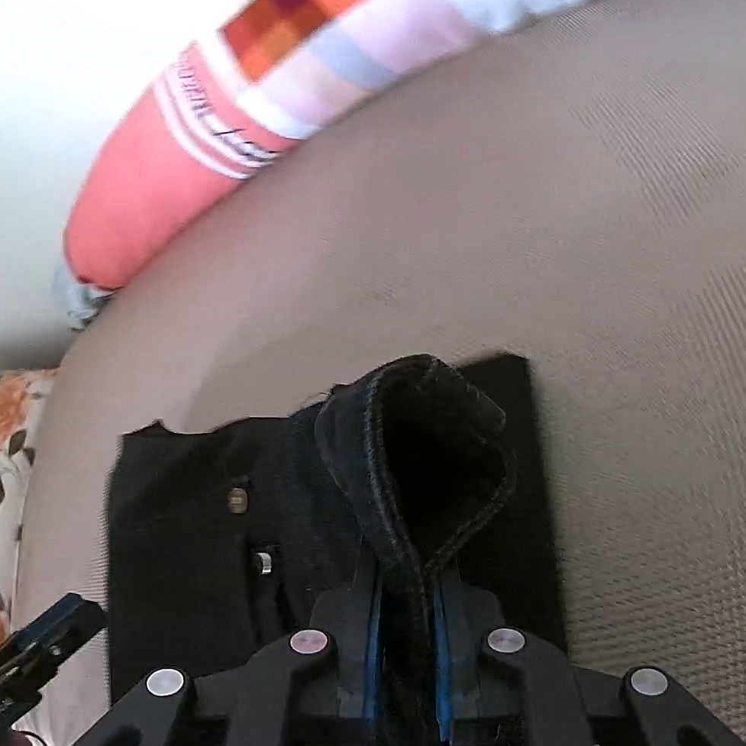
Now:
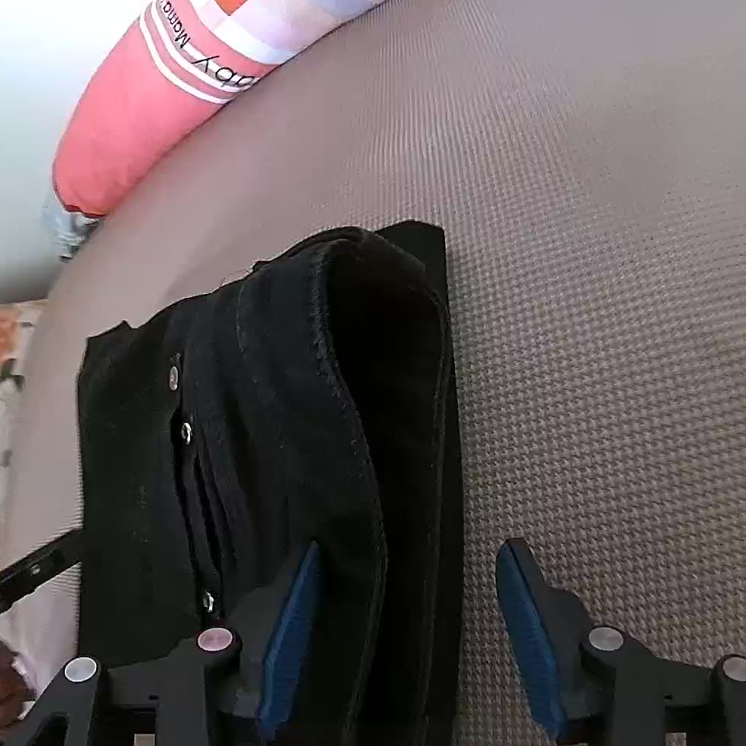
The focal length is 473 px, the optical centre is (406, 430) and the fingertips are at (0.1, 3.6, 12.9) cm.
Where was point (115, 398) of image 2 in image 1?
[154, 504]
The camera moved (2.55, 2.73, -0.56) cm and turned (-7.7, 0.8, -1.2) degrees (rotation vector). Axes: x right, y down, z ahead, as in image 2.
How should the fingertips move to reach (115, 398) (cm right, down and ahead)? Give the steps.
Match in image 1: (154, 504)
Lens distortion: too large to triangulate
Estimated depth ≈ 21.4 cm
Right of the camera ≈ -15.3 cm
Down from the camera ≈ -1.7 cm
From the fingertips = (right, down, depth) - fingertips = (-15.3, -1.7, 21.4) - (0.1, 3.6, 12.9) = (-15.4, -5.3, 8.5) cm
Would closing now pinch that exact spot? no
